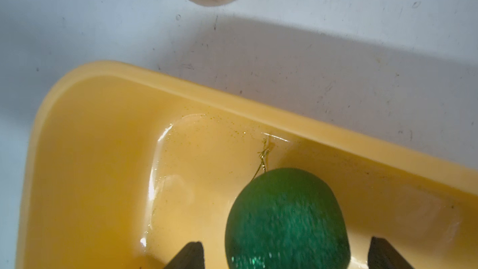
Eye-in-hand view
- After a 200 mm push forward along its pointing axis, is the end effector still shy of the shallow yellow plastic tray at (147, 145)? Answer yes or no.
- No
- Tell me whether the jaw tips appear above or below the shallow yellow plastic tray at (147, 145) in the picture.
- Below
